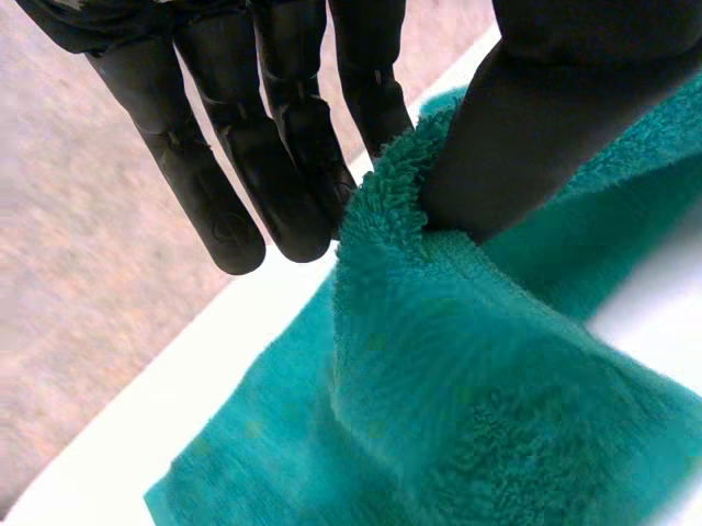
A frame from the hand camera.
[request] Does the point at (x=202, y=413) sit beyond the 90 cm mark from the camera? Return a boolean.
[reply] false
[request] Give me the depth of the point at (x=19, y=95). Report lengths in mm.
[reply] 491
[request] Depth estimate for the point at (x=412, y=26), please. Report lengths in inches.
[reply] 28.4
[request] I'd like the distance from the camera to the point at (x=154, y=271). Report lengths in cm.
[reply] 58.3
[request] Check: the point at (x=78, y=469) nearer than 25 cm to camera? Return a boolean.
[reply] false
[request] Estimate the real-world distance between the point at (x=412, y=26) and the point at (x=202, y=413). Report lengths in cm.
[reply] 67.7
